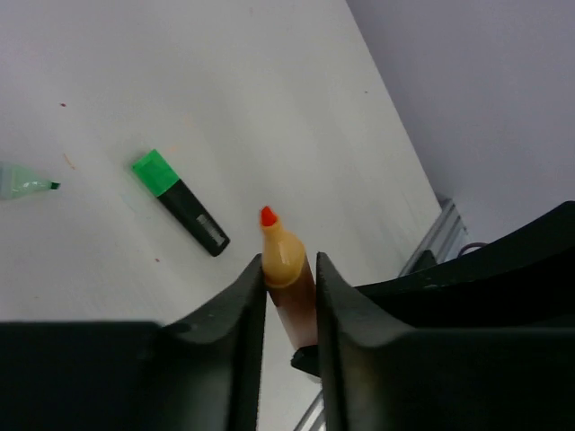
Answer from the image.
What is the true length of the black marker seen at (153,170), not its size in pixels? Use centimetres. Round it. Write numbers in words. Ten centimetres
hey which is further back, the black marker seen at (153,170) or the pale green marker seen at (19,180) The black marker
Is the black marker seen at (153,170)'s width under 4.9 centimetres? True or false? True
